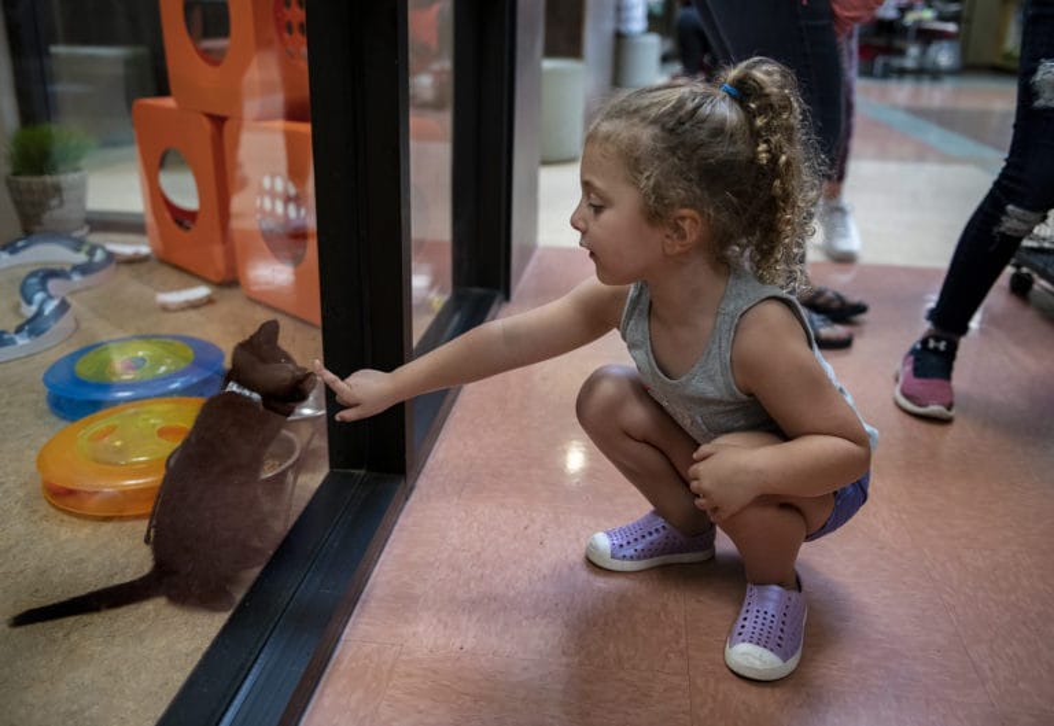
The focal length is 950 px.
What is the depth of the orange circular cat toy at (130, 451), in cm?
121.9
